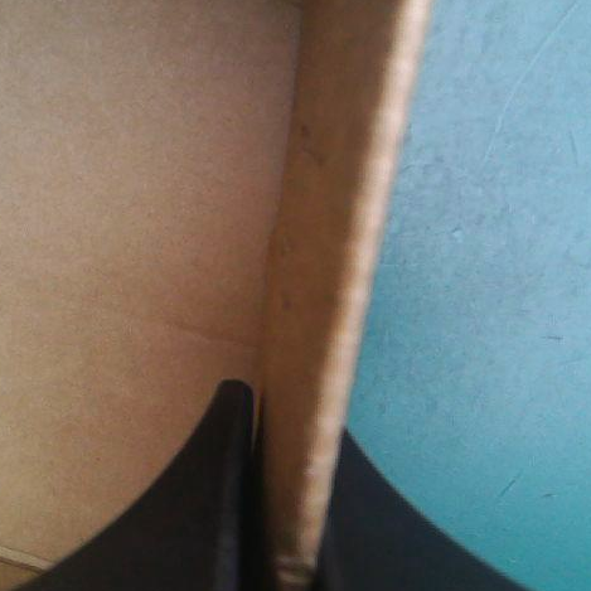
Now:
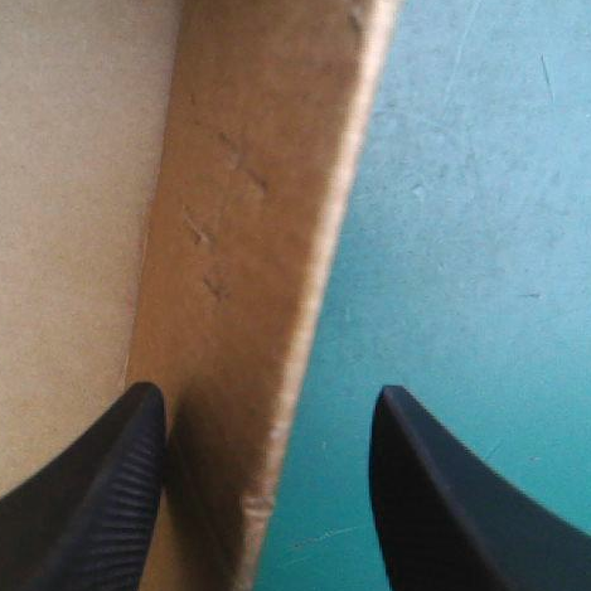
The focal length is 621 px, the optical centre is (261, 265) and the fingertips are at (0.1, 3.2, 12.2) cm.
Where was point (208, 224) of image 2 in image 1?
[289, 231]
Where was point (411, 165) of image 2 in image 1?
[452, 211]
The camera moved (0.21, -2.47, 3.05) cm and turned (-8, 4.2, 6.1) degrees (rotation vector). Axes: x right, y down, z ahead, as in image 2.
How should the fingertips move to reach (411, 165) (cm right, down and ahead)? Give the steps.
Match in image 1: (452, 211)
Lens distortion: small
Without the rotation = (452, 211) rotated by (8, -4.2, -6.1) degrees = (396, 106)
Shift in y = 106 - 165 = -59 px
Pixels from centre = 106 - 265 = -159 px
Depth = (focal length * move down - pixels from centre * move ahead) / shift = (621 * (-2.47) - (-159) * 3.05) / (-59) = (-1533.87 - (-484.95)) / (-59) = -1048.92 / (-59) = 17.8 cm
Right of the camera = (x - centre x) * depth / focal length = (411 - 261) * 17.8 / 621 = 4.3 cm
Down from the camera = (y - centre y) * depth / focal length = (165 - 265) * 17.8 / 621 = -2.9 cm
Offset = (right, down, depth) - fingertips = (4.3, -2.9, 17.8) - (0.1, 3.2, 12.2) = (4.2, -6.1, 5.6) cm
Would the fingertips close on that exact spot? no
